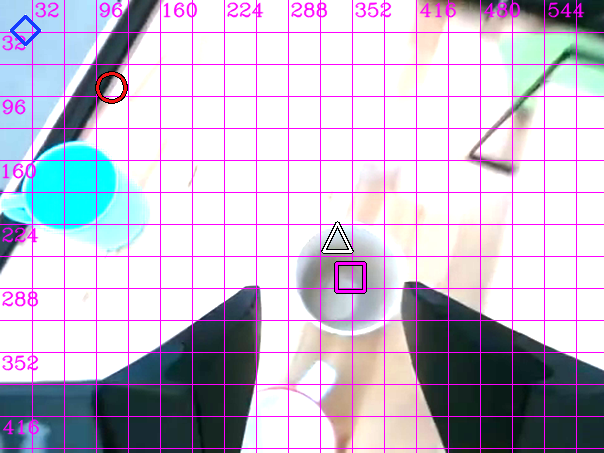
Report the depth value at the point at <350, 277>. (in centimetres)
42.9
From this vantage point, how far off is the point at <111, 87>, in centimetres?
48.7
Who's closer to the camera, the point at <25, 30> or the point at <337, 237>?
point at <337, 237>
